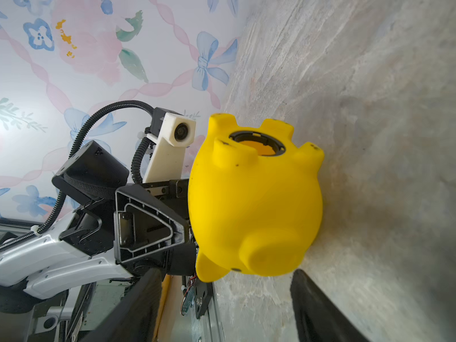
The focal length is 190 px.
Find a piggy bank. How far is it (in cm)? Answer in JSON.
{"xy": [255, 202], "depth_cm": 10.0}
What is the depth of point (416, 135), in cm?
10.3
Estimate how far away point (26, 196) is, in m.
0.58
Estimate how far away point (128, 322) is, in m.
0.07
